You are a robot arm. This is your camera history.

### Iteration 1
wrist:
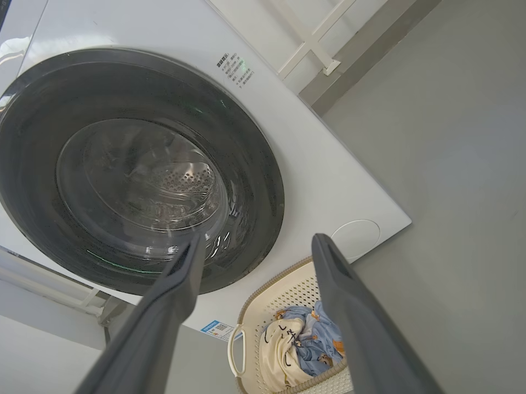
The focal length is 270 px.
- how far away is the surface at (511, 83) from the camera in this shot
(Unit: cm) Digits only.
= 57.4
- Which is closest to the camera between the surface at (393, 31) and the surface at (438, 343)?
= surface at (438, 343)

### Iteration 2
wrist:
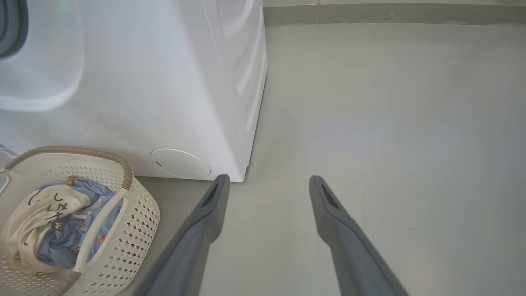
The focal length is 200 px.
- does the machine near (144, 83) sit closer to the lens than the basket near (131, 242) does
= Yes
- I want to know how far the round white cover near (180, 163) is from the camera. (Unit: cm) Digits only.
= 34.6
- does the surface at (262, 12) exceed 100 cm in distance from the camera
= No
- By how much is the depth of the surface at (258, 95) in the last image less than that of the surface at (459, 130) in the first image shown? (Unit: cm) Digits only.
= 13.5
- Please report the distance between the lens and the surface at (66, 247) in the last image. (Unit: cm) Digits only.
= 32.5
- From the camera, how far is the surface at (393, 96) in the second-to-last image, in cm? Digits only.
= 86.2
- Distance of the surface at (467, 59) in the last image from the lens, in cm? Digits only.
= 57.0
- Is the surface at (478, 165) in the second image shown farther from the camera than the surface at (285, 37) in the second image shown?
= No
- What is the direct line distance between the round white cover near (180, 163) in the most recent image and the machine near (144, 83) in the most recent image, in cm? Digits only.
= 16.7
